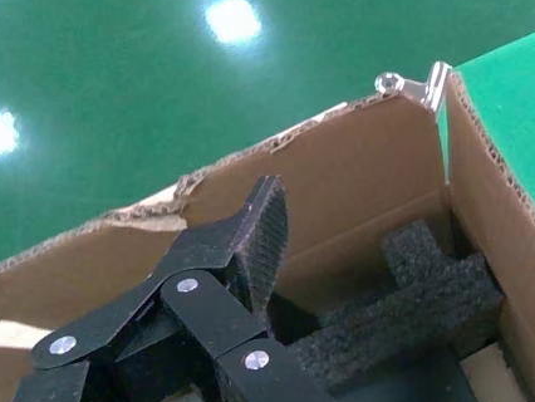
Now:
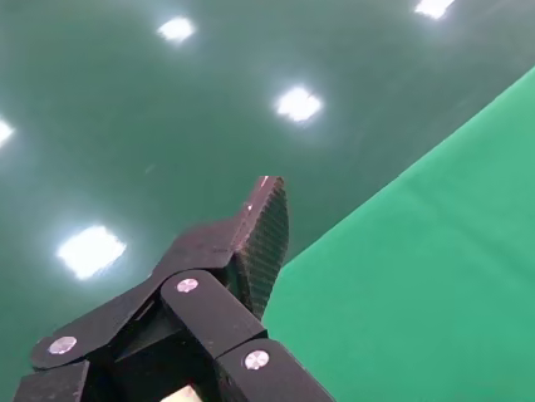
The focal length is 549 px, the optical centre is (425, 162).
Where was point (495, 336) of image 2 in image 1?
out of view
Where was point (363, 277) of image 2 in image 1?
out of view
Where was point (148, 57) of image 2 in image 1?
out of view
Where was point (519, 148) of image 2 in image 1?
out of view
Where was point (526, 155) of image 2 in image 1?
out of view
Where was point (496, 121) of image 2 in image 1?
out of view
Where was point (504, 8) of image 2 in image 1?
out of view
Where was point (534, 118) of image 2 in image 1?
out of view
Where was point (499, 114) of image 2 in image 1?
out of view
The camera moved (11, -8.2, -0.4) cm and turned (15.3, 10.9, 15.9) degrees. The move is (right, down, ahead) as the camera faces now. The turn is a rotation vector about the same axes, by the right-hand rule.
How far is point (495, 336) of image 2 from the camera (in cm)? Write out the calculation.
Match in image 1: out of view, so can't triangulate
Depth ≈ 48.7 cm
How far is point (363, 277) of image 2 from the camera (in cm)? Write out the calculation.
Match in image 1: out of view, so can't triangulate
Depth ≈ 52.3 cm
